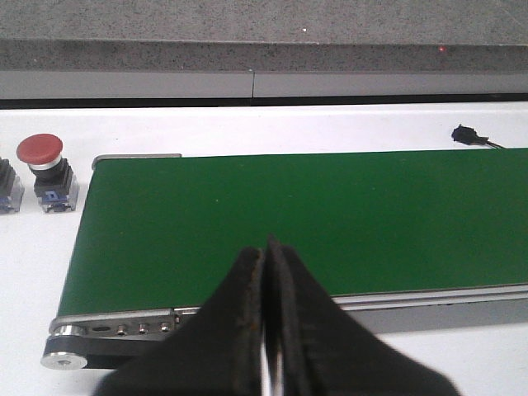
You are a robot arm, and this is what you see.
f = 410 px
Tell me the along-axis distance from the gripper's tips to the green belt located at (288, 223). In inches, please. 8
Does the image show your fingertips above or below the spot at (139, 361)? above
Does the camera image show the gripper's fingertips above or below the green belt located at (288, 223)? below
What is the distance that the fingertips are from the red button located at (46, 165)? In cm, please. 32
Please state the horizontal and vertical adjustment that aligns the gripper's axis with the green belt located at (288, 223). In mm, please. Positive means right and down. 23, 80
